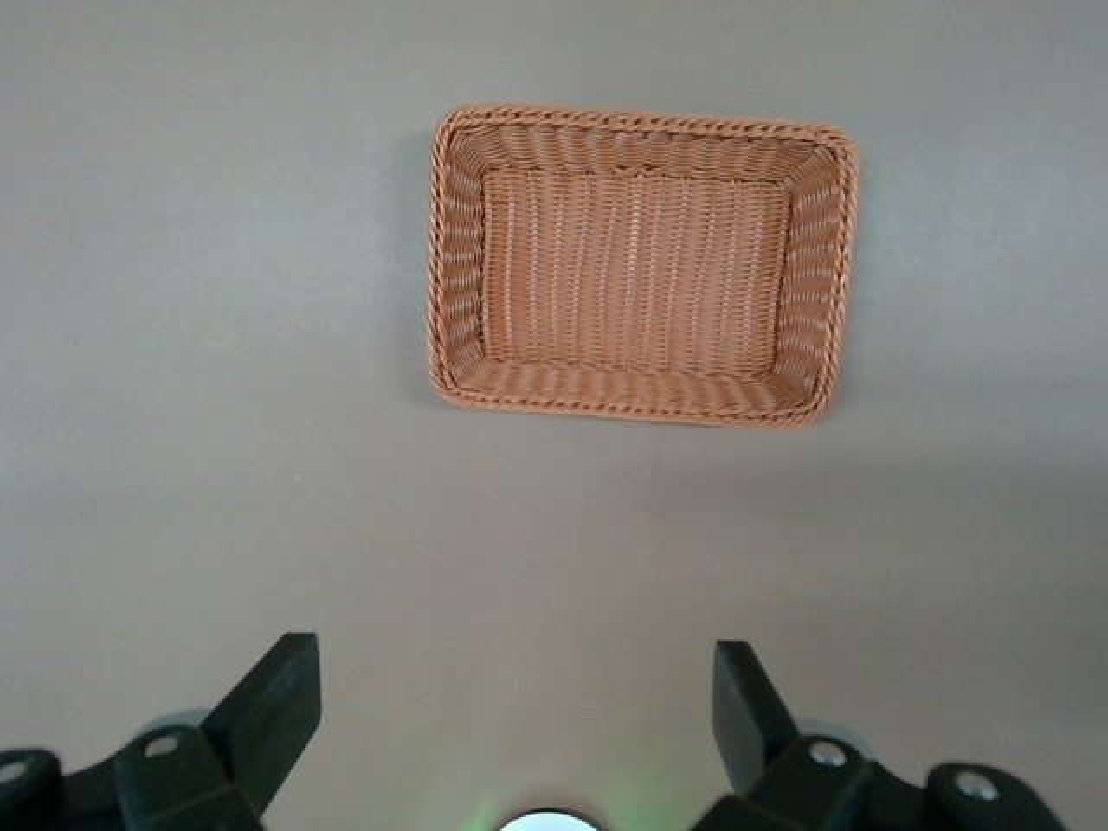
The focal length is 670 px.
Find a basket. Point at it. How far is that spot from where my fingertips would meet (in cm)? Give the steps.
Where the fingertips would meet: at (517, 676), depth ≈ 16.4 cm
Basket: at (636, 264), depth ≈ 60.7 cm
Ahead = object depth − fingertip depth = 60.7 − 16.4 = 44.3 cm
Right of the fingertips ≈ 8.0 cm
Down from the fingertips ≈ -20.6 cm
Straight-line distance = √(ahead² + right² + down²) = √(44.3² + 8.0² + (-20.6)²) = 49.5 cm
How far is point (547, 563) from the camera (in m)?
0.664
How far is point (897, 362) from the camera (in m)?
0.618
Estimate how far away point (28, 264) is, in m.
0.631
